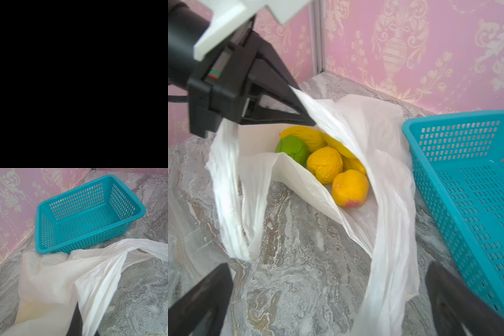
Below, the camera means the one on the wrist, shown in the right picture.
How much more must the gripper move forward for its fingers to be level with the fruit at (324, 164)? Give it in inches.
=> 11.0
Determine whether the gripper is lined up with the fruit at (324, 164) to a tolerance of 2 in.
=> no
